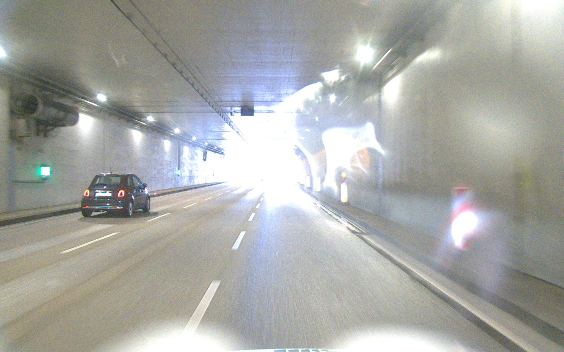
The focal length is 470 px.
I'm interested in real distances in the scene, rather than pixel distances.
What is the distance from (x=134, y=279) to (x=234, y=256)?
7.51ft

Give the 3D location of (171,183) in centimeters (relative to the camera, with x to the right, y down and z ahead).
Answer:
(-981, 82, 4059)

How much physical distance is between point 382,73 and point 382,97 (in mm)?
744

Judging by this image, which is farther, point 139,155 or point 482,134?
point 139,155

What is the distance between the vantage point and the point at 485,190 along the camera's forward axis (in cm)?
754

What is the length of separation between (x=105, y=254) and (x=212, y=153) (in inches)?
2317

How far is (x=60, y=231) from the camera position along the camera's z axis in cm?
1192

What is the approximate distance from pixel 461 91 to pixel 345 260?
3.88 metres

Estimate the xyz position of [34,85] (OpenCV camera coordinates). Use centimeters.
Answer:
(-932, -311, 1757)

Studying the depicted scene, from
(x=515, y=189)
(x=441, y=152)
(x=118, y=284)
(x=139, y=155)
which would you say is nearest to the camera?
(x=118, y=284)

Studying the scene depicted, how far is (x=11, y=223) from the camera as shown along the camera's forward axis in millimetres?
13436

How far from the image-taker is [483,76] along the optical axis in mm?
8155

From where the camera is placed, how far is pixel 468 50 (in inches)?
350

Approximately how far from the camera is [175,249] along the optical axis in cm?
947

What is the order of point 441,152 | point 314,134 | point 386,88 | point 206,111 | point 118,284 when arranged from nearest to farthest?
1. point 118,284
2. point 441,152
3. point 386,88
4. point 206,111
5. point 314,134

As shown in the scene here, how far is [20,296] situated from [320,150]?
32941mm

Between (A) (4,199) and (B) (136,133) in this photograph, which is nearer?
(A) (4,199)

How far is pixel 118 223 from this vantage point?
13799 mm

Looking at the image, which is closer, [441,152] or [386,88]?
[441,152]

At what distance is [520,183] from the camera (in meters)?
7.06

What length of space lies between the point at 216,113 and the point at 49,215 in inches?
603

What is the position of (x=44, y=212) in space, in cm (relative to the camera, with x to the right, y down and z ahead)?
(-800, 124, 1570)

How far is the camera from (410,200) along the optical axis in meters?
12.8
